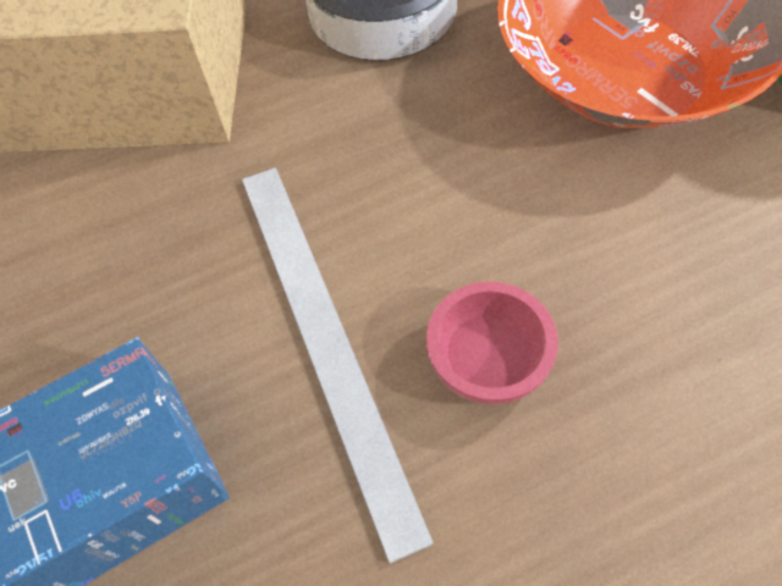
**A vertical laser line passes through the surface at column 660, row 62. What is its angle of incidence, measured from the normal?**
0°.

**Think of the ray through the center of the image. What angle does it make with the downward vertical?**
29°.

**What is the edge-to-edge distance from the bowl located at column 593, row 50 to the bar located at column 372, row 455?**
0.13 m.

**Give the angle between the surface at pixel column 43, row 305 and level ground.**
0°.

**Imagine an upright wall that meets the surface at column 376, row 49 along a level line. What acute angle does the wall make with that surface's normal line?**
90°.

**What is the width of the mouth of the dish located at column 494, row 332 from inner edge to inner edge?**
0.04 m.

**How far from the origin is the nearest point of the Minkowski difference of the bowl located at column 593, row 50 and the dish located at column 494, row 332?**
0.09 m.

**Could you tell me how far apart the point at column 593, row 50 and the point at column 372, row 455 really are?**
0.25 m.

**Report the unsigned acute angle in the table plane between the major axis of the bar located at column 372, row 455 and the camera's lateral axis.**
68°.

